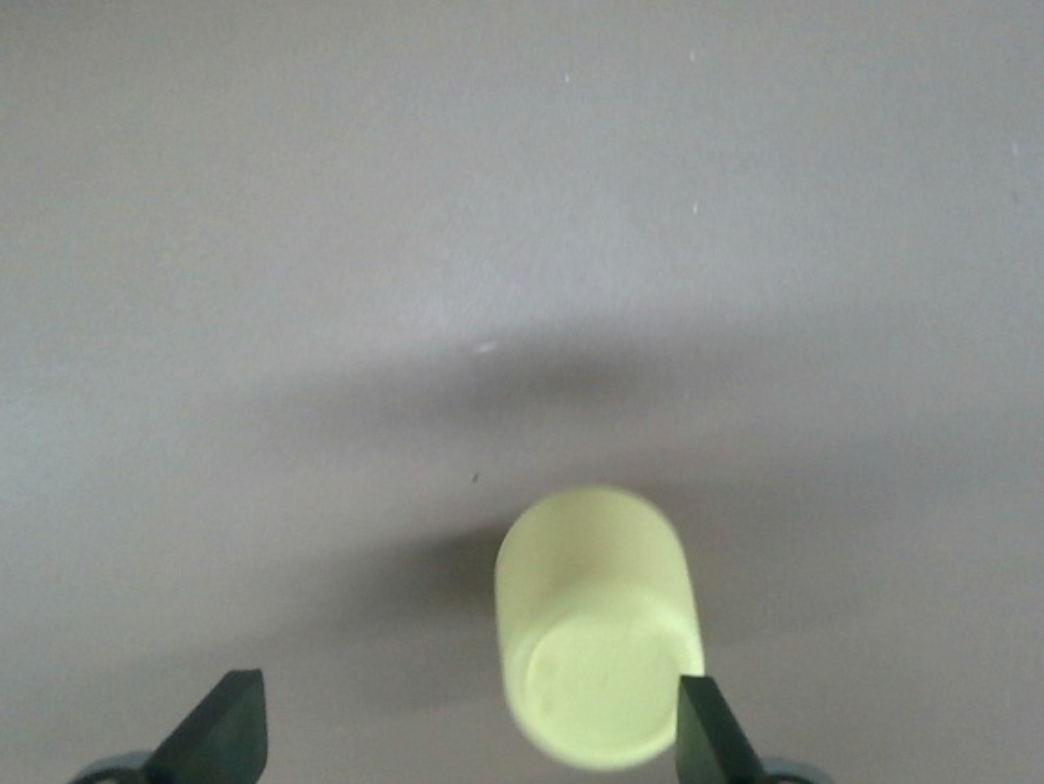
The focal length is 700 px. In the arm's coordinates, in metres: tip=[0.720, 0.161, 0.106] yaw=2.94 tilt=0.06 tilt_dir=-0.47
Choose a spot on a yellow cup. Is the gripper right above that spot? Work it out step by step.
Yellow cup: at (595, 591)
Spot straight below the gripper: (498, 608)
Gap right in the picture: about 0.029 m
Gap up in the picture: about 0.012 m
Picture right, in the arm's axes = (cos(yaw), sin(yaw)) = (cos(2.94), sin(2.94)) = (-0.980, 0.200)
Picture up, in the arm's axes = (-sin(yaw), cos(yaw)) = (-0.200, -0.980)
Move = gap right * picture right + gap up * picture up = 0.029 * (-0.980, 0.200) + 0.012 * (-0.200, -0.980) = (-0.031, -0.006) m
New position = tip + move = (0.720, 0.161) + (-0.031, -0.006) = (0.689, 0.155) m
Length of the move = sqrt((-0.031)^2 + (-0.006)^2) = 0.032 m
Lined up (within 0.02 m)? 0.032 >= 0.02, so no
